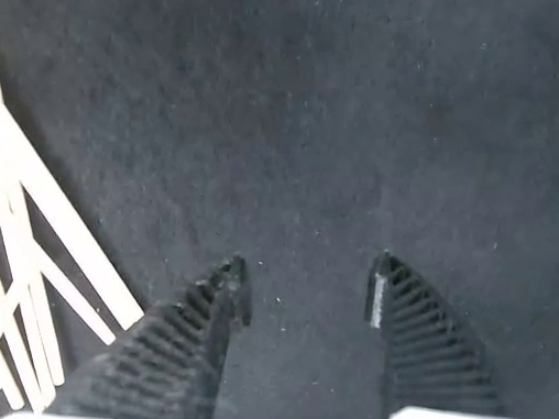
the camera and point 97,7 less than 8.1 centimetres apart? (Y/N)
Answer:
N
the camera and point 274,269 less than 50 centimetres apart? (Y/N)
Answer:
Y
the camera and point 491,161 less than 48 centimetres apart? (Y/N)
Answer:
Y
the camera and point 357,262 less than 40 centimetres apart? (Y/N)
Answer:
Y
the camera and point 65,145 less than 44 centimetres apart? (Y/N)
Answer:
Y
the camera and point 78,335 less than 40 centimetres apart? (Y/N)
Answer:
Y
